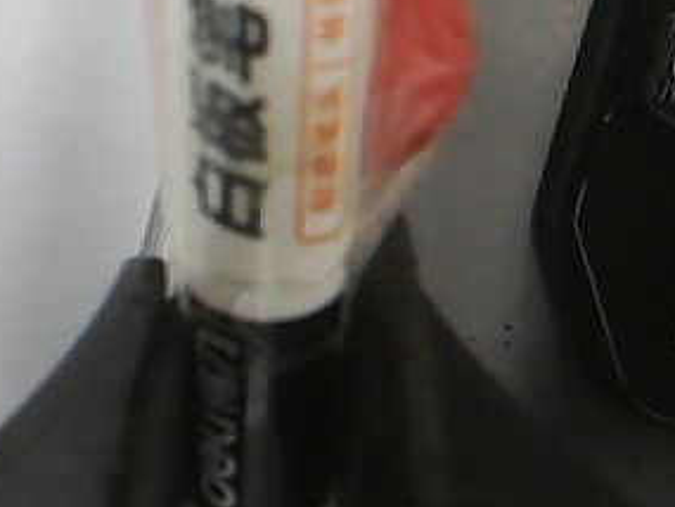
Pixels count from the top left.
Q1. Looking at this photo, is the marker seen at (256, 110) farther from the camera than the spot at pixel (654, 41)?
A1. no

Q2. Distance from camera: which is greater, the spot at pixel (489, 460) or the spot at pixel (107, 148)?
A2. the spot at pixel (107, 148)

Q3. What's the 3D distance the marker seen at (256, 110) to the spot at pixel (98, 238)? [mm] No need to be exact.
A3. ~207 mm

